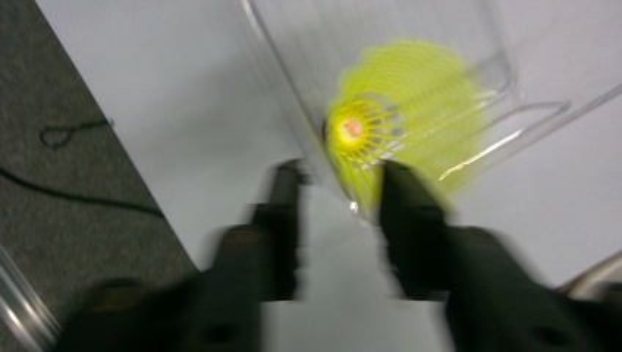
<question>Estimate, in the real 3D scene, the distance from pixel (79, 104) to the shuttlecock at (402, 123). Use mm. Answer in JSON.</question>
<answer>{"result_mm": 836}</answer>
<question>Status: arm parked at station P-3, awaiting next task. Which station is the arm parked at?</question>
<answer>The arm is parked at station P-3.</answer>
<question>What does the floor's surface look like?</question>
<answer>Speckled, like carpet</answer>
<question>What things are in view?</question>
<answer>Shuttlecock, clear tray, white table, gripper fingers, dark cable, floor</answer>
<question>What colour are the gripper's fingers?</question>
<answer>Black</answer>
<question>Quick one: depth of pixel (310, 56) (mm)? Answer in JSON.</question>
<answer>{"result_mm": 188}</answer>
